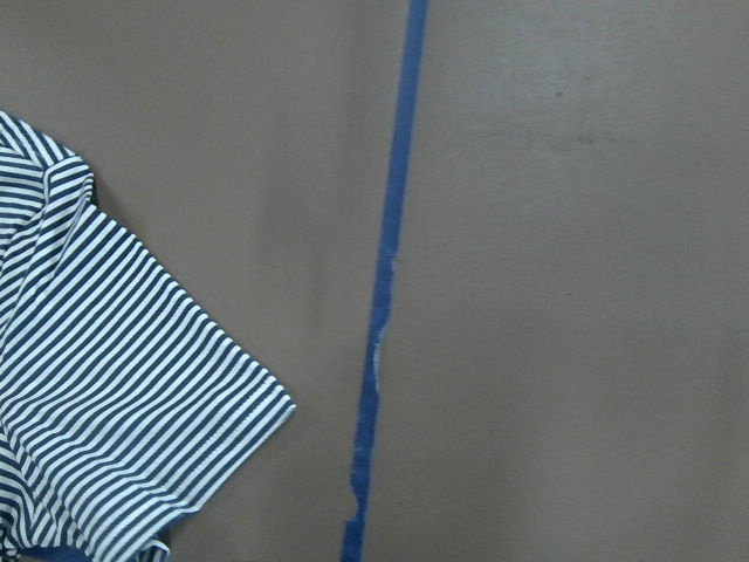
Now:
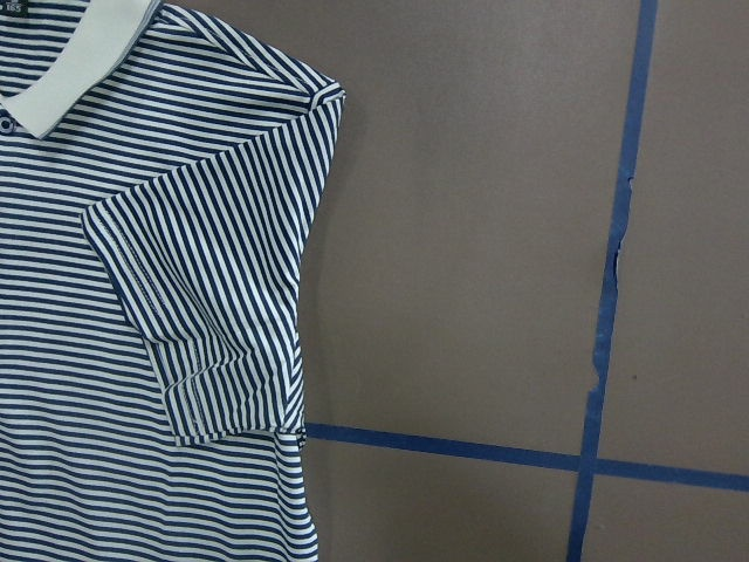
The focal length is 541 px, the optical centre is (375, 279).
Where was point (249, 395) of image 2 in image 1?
out of view
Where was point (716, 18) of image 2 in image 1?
[493, 67]
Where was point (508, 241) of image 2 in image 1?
[253, 331]
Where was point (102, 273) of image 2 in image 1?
out of view
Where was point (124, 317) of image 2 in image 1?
out of view
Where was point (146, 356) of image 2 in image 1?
out of view
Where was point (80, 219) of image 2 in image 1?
out of view
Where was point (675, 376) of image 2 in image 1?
[452, 505]
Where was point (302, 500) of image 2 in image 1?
out of view
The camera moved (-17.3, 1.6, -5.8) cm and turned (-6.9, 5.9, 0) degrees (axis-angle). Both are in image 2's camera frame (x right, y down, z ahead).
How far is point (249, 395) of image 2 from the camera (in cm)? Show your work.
Match in image 1: out of view, so can't triangulate
Estimated depth ≈ 32.8 cm
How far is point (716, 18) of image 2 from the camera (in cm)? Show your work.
Match in image 1: (493, 67)
Lens distortion: small
With the camera's turn undone = (493, 67) rotated by (6.9, -5.9, 0) degrees = (441, -8)
Shift in x = 441 - 716 = -275 px
Pixels from centre = 441 - 375 = 66 px
Depth = (focal length × move right - pixels from centre × move ahead) / shift = (541 × (-17.3) - 66 × (-5.8)) / (-275) = (-9359.3 - (-382.8)) / (-275) = -8976.5 / (-275) = 32.6 cm
